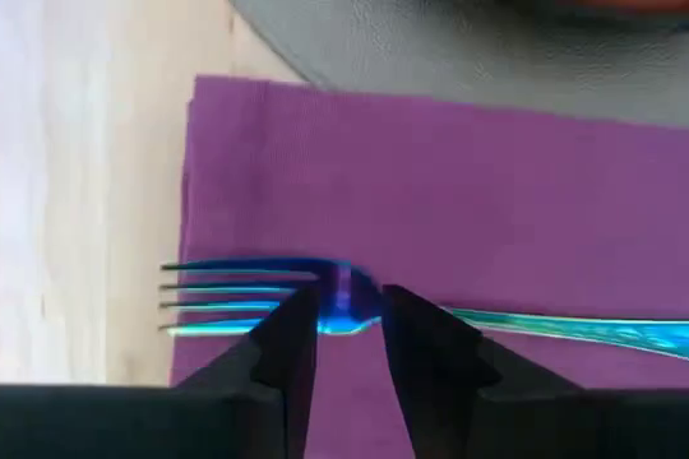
Input: Would nudging the fork located at (676,338) a little to the left in the camera's view make the gap between the fork located at (676,338) and the gripper smaller or larger?
Output: smaller
Input: A hand reaching in from which edge of the photo is less likely to knock the napkin located at (518,211), left or right?
Output: left
Input: In a right-to-left scan of the image, is the fork located at (676,338) met before or after the midpoint?
Output: before
